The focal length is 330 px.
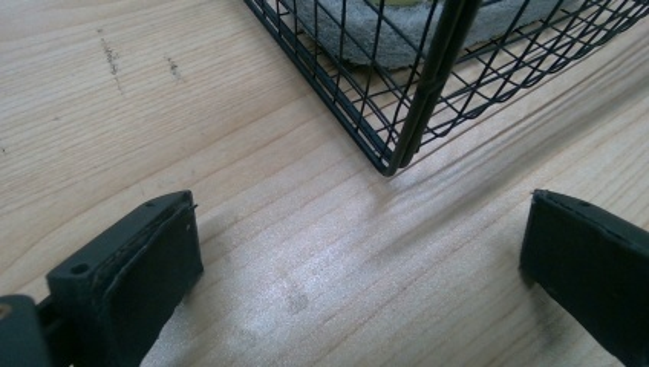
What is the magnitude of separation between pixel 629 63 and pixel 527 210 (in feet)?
0.280

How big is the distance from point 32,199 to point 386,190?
0.116 metres

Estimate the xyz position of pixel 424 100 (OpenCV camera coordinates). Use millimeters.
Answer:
(19, -16, 64)

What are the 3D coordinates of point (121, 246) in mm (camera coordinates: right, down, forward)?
(-36, 11, 59)

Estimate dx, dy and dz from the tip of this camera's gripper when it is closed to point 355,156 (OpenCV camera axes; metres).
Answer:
(0.001, -0.017, 0.001)

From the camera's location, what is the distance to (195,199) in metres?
0.108

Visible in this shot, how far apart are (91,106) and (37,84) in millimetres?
27

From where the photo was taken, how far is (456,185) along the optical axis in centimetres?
10.9

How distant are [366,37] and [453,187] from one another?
2.22 inches

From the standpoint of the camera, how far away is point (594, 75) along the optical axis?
0.129 m

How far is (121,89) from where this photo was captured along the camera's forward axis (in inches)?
5.08

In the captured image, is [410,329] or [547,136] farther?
[547,136]

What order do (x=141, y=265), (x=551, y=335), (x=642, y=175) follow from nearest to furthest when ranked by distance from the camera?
(x=141, y=265) < (x=551, y=335) < (x=642, y=175)

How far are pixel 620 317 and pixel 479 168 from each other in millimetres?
57

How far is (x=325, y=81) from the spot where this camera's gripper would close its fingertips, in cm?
4.8

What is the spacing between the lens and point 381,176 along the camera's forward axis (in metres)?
0.111

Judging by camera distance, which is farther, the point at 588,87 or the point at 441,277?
the point at 588,87

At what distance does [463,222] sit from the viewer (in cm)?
10.3

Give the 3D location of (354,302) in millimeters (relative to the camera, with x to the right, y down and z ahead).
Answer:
(8, 33, 93)

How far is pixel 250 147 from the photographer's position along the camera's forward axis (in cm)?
11.7

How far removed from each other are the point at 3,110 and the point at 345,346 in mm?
149

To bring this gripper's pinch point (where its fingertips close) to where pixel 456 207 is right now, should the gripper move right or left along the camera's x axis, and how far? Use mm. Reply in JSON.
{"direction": "right", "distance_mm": 32}

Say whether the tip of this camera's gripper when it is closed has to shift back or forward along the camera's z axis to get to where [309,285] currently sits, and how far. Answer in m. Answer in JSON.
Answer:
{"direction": "back", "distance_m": 0.018}

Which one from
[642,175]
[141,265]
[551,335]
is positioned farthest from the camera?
[642,175]

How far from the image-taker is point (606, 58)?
5.26 inches

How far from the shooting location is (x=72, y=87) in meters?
0.130

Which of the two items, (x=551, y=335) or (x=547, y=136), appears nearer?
(x=551, y=335)
